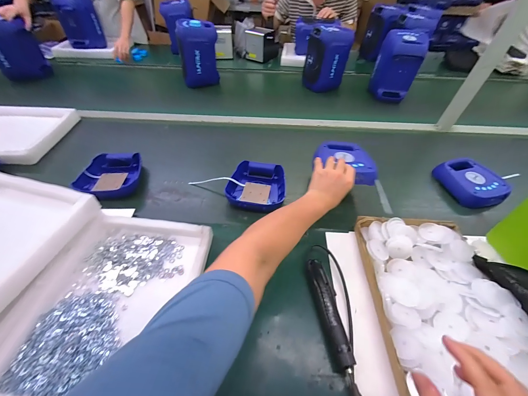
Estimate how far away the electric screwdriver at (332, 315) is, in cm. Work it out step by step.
Edge pixels: (311, 259), (350, 384)
Real span parallel to the image plane ≈ 25.6 cm
Span in pixels = √((350 − 311)² + (384 − 259)²) = 131 px
Focal length ≈ 230 px
Depth = focal length × real span / span in pixels = 230 × 25.6 / 131 = 44.9 cm
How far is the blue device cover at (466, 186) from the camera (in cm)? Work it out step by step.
Edge pixels: (449, 160), (495, 205)
Real span parallel to the image plane ≈ 19.6 cm
Span in pixels = √((495 − 449)² + (205 − 160)²) = 64 px
Depth = focal length × real span / span in pixels = 230 × 19.6 / 64 = 70.4 cm
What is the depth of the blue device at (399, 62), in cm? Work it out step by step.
Edge pixels: (412, 30), (385, 101)
Real span parallel to the image plane ≈ 33.5 cm
Span in pixels = √((412 − 385)² + (101 − 30)²) = 76 px
Depth = focal length × real span / span in pixels = 230 × 33.5 / 76 = 101.4 cm
